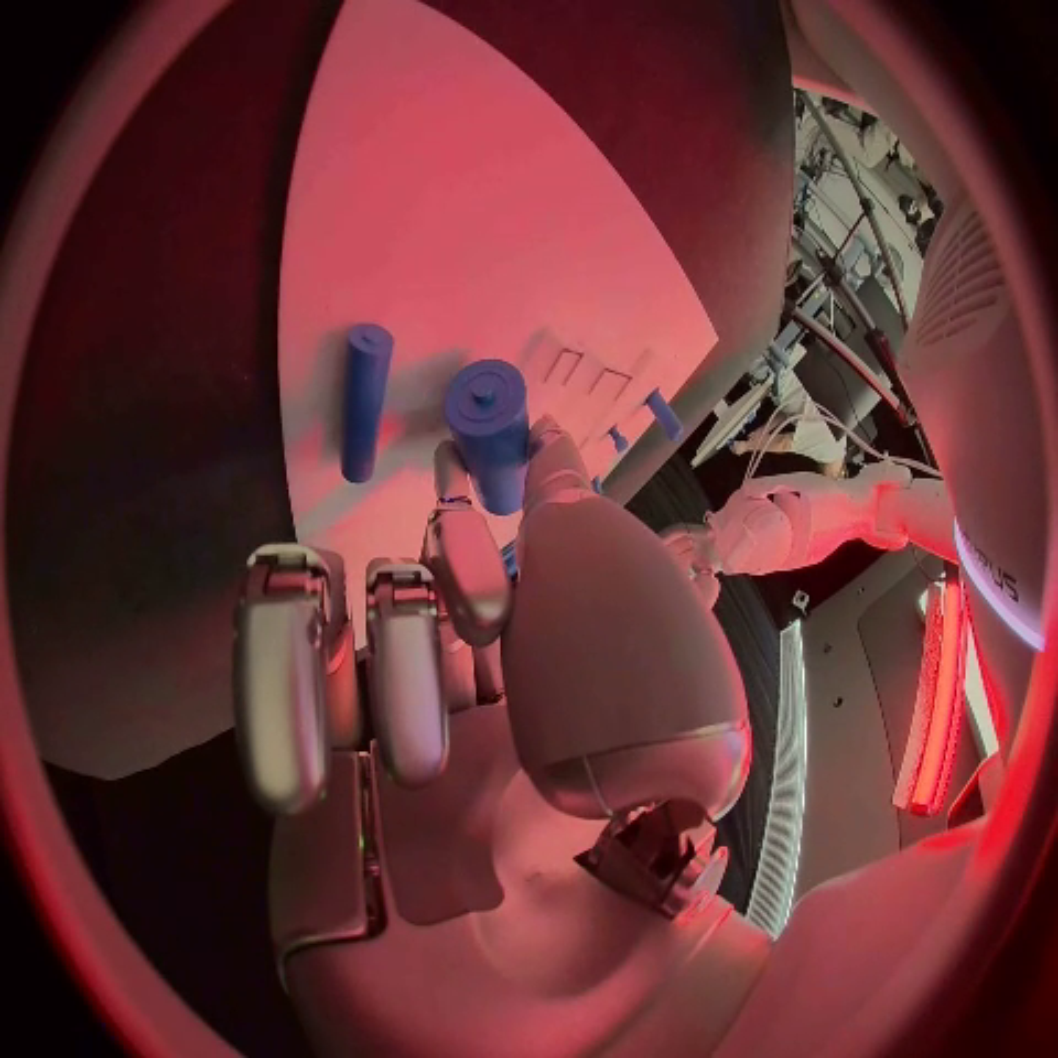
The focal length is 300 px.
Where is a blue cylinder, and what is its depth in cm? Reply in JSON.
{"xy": [369, 347], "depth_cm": 7.2}
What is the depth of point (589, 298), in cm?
12.9
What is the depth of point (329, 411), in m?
0.093
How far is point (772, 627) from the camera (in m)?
2.221
